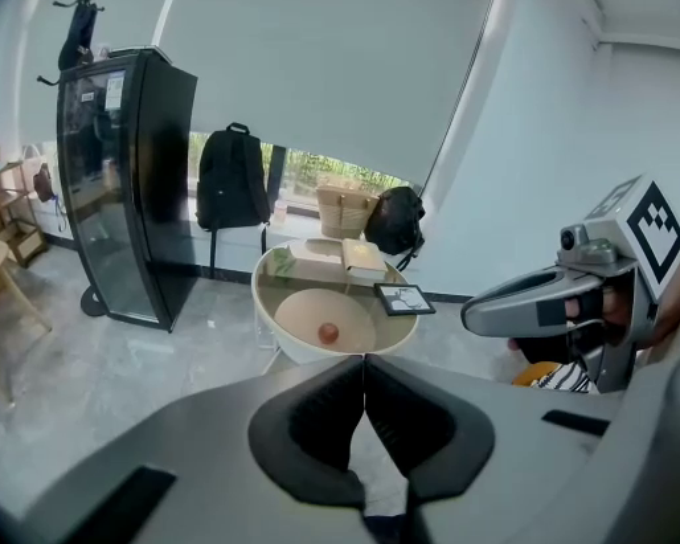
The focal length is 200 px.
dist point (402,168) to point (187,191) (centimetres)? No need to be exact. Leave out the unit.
124
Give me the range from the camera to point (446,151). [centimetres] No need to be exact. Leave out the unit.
104
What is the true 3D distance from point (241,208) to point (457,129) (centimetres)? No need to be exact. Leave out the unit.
135
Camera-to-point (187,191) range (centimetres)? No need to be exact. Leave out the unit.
86
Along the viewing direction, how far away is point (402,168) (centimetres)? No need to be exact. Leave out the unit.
114
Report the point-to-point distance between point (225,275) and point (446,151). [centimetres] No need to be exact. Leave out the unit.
162
